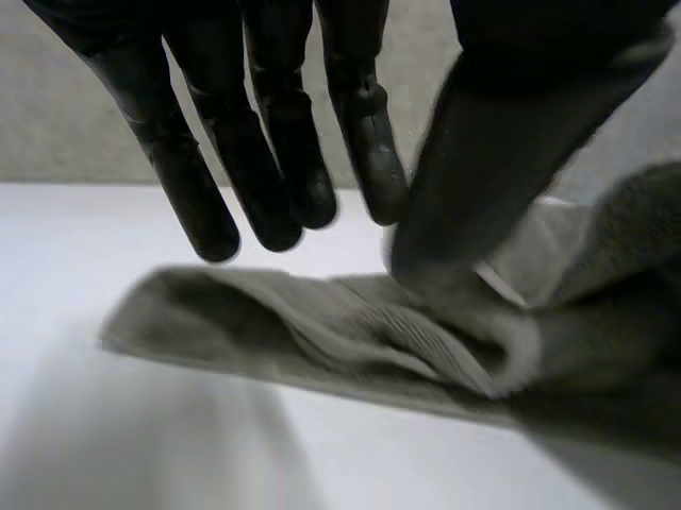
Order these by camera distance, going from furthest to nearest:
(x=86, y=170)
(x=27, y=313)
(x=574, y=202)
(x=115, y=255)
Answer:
(x=574, y=202) → (x=86, y=170) → (x=115, y=255) → (x=27, y=313)

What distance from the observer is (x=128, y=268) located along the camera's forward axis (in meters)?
0.361

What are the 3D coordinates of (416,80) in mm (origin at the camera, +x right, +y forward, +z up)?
(131, 725, 312)

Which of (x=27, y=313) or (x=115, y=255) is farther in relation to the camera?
(x=115, y=255)

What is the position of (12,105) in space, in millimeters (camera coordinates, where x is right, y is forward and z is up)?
(-416, 523, 193)

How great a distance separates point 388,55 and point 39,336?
0.636 meters

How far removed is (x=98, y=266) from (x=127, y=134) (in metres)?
0.307

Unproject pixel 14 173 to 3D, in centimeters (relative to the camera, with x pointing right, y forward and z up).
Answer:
(-43.5, 55.0, 11.3)

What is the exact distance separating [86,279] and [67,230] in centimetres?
12.7

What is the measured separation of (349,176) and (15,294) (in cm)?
53.8

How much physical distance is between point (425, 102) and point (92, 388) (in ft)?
2.269

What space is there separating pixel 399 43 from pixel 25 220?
591 mm

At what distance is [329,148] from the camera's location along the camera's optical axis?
0.710 meters

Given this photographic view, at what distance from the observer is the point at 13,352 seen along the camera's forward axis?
0.801ft

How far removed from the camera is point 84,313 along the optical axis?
288 millimetres

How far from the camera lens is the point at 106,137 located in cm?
57.6

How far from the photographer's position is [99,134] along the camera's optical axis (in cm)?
57.1

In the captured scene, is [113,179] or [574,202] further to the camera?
[574,202]

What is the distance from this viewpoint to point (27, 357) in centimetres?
24.2

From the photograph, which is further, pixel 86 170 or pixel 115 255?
pixel 86 170

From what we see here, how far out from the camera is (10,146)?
53.7 cm

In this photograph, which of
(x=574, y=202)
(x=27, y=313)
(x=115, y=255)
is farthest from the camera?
(x=574, y=202)

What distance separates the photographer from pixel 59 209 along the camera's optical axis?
1.568ft
